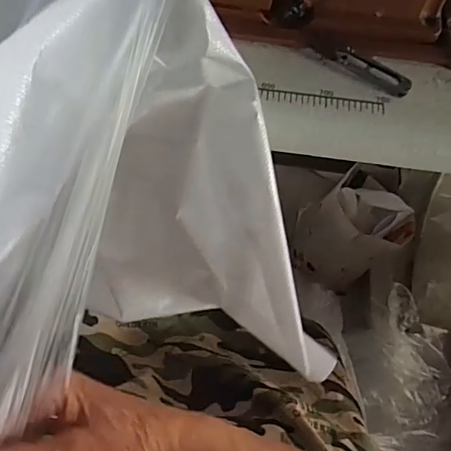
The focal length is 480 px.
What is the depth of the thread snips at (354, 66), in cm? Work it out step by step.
Edges: (306, 35), (408, 92)
True size ≈ 10.5 cm
Apparent size = √((408 − 306)² + (92 − 35)²) = 117 px
Distance = focal length × true size / apparent size = 480 × 10.5 / 117 = 43.1 cm
